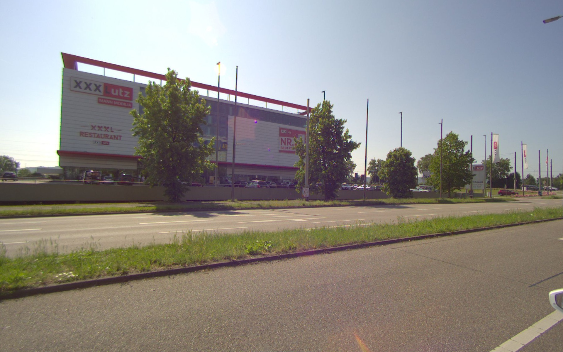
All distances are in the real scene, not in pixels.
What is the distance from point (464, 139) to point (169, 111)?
144 feet

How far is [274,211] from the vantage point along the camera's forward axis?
52.7 feet

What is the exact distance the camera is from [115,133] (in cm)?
7072

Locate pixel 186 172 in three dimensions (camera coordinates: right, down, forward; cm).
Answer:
(-786, -43, 2341)

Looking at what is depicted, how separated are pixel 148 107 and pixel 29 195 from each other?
11.0 meters

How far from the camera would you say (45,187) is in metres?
22.5

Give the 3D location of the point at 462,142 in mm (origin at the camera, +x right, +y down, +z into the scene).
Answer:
(28048, -5367, 45372)

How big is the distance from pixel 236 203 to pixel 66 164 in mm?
64921

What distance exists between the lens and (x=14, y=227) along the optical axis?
937 centimetres

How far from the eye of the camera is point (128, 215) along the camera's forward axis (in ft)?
43.6

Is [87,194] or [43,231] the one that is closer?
[43,231]

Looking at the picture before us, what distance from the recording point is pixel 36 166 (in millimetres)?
70507

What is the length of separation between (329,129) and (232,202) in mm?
15759

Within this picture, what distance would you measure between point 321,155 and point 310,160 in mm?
3279

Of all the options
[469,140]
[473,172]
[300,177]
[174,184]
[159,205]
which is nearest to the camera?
[159,205]

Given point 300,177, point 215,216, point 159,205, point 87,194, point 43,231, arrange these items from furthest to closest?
point 300,177, point 87,194, point 159,205, point 215,216, point 43,231

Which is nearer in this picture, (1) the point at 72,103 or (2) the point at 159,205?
(2) the point at 159,205

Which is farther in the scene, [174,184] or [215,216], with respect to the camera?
[174,184]

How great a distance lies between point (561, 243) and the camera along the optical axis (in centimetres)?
722

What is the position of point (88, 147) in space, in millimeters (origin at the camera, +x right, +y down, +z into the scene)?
(-45818, -6888, 67600)

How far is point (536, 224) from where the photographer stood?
1045 cm

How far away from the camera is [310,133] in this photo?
100 feet

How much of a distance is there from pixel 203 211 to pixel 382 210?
10.2 metres
